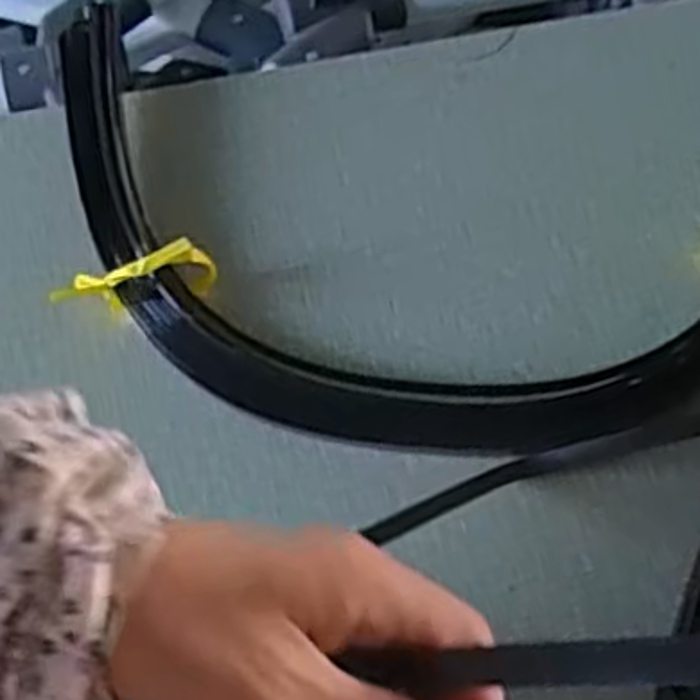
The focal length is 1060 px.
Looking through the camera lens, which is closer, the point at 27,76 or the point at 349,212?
the point at 349,212

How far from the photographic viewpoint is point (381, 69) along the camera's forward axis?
2.308 feet

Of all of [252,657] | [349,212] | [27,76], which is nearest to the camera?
[252,657]

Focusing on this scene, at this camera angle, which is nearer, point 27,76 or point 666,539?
point 666,539

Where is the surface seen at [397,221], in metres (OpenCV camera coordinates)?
(0.030, -0.080, 0.665)

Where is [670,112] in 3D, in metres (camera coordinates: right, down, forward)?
(0.209, -0.155, 0.692)

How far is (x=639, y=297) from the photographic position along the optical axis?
0.640m

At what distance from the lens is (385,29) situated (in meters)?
0.824

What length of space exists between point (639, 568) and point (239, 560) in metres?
0.363

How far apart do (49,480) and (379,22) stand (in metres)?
0.628

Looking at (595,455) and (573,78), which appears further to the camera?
(573,78)

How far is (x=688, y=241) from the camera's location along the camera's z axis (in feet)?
2.144

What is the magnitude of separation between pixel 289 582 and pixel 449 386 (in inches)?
13.34

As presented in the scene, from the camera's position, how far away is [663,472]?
23.52 inches

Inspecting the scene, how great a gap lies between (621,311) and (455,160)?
0.144 meters

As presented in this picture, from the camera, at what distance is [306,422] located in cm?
60.6

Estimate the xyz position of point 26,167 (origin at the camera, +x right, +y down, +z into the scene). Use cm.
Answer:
(-20.5, -11.5, 67.9)

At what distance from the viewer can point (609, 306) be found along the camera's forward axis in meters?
0.640

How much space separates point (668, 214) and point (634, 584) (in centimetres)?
23.5

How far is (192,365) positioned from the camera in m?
0.615

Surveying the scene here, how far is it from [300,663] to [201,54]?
71.2cm

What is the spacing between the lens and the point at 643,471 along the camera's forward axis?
59.9cm

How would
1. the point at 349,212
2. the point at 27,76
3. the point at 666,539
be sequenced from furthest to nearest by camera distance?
the point at 27,76 → the point at 349,212 → the point at 666,539
